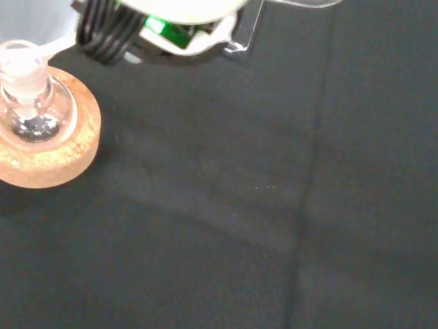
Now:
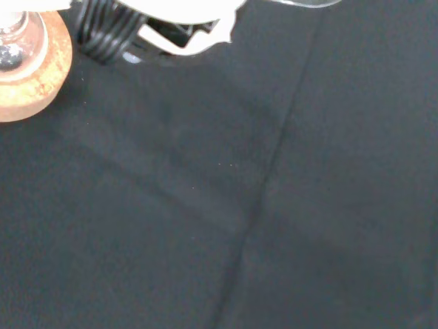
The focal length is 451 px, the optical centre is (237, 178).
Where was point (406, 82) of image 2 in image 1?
[432, 75]
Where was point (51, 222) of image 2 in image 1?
[108, 268]
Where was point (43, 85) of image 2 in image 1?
[79, 145]
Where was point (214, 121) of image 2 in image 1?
[242, 149]
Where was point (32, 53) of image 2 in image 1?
[64, 121]
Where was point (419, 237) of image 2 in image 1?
out of view
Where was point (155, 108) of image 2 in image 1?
[184, 149]
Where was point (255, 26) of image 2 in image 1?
[265, 57]
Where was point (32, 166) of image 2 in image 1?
[83, 221]
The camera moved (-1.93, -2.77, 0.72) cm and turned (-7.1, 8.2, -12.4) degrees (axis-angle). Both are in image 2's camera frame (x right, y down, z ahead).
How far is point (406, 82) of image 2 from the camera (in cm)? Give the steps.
Same point in image 1: (432, 75)
Lens distortion: small
Corrected for the turn = (432, 75) rotated by (7.1, -8.2, 12.4) degrees = (387, 59)
Disparity in y = 59 − 82 = -23 px
Pixels from centre = 59 − 178 = -119 px
Depth = (focal length × move down − pixels from centre × move ahead) / disparity = (451 × (-2.77) − (-119) × 0.72) / (-23) = (-1249.27 − (-85.68)) / (-23) = -1163.59 / (-23) = 50.6 cm
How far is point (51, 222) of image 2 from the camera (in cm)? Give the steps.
Same point in image 1: (108, 268)
Lens distortion: small
Corrected for the turn = (108, 268) rotated by (7.1, -8.2, 12.4) degrees = (26, 177)
Disparity in y = 177 − 222 = -45 px
Pixels from centre = 177 − 178 = -1 px
Depth = (focal length × move down − pixels from centre × move ahead) / disparity = (451 × (-2.77) − (-1) × 0.72) / (-45) = (-1249.27 − (-0.72)) / (-45) = -1248.55 / (-45) = 27.7 cm
